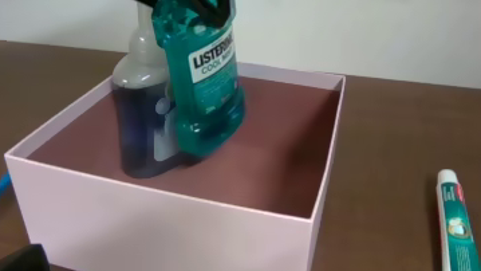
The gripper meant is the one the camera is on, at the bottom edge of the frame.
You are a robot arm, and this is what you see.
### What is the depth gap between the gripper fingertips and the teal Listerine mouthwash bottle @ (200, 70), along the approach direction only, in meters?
0.24

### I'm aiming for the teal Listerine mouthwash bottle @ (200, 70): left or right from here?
left

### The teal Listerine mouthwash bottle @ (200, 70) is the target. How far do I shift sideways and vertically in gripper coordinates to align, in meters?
left: 0.05, down: 0.04

